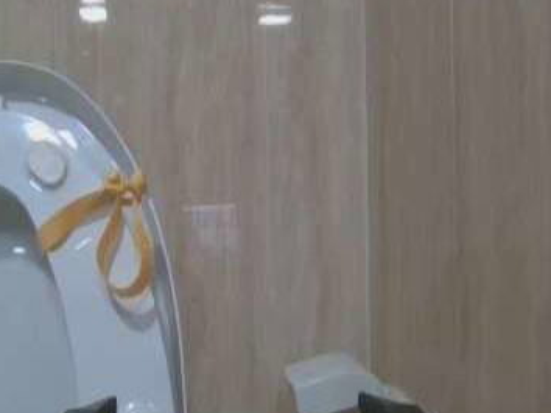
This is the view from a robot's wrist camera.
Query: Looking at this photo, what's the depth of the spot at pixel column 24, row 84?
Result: Somewhere near 0.465 meters.
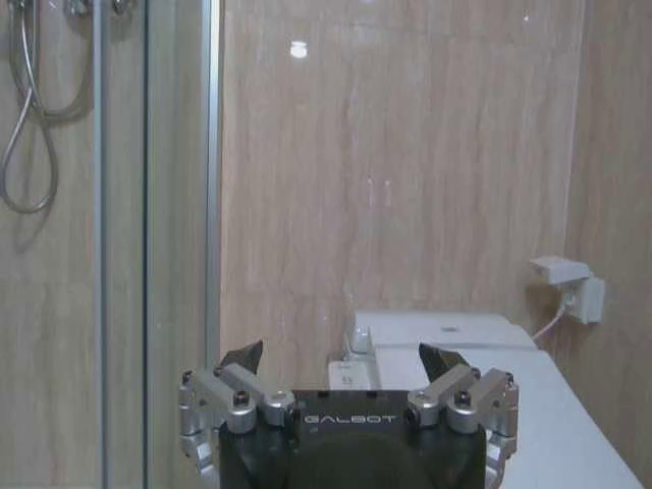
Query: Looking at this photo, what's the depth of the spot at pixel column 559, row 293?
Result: Somewhere near 1.025 meters.
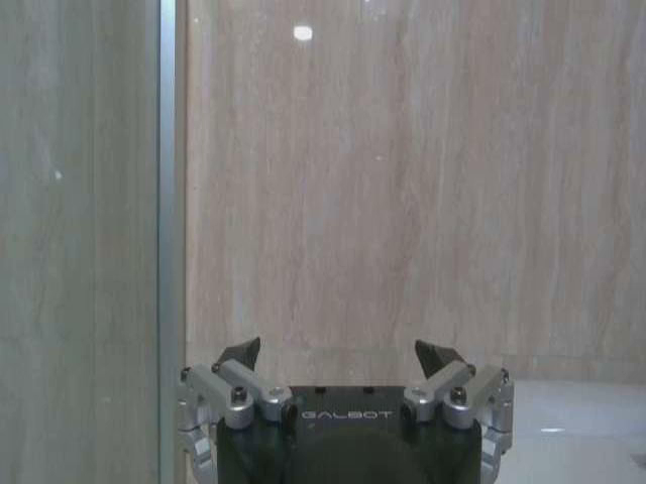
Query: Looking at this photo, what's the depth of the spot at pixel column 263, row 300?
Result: Somewhere near 0.562 meters.
